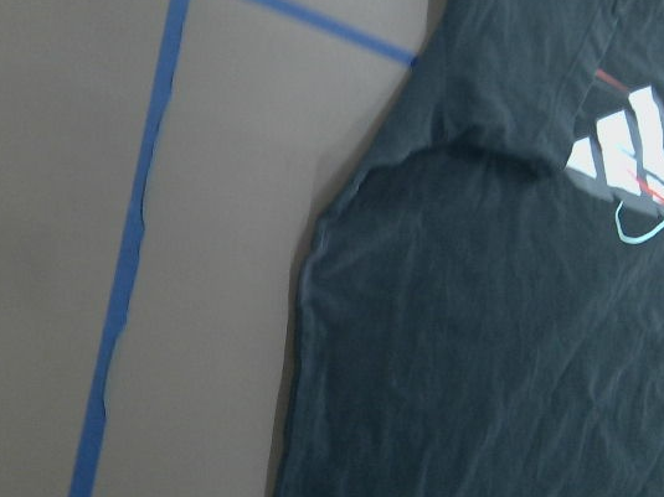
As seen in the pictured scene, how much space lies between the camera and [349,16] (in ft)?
1.047

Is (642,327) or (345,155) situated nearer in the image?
(345,155)

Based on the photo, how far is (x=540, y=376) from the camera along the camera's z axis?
37.5 cm

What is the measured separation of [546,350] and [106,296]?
27.5 cm

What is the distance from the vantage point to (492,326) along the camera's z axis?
357 mm

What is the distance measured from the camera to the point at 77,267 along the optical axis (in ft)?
0.797

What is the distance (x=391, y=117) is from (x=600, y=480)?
28.6cm

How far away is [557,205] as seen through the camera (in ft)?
1.284

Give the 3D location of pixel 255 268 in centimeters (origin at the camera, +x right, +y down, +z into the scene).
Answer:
(-3.8, 1.0, 28.3)

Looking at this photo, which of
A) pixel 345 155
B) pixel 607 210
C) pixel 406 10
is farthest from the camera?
pixel 607 210

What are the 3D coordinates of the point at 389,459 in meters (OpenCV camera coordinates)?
(0.031, 0.115, 0.313)

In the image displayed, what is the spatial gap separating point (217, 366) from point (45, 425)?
77 millimetres

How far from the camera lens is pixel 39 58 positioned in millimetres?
240

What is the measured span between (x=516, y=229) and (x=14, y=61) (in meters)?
0.291

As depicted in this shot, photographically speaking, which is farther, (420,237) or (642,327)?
(642,327)

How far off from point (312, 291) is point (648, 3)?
0.366 m

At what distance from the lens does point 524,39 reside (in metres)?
0.371

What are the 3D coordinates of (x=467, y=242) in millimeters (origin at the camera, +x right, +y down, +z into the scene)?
(81, -4, 350)

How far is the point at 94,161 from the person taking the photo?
249mm

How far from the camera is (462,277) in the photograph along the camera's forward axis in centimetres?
34.7

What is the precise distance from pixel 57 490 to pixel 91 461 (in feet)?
0.054

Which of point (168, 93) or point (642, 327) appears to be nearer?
point (168, 93)

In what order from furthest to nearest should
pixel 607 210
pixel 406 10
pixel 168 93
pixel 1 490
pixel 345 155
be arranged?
pixel 607 210 > pixel 406 10 > pixel 345 155 > pixel 168 93 > pixel 1 490
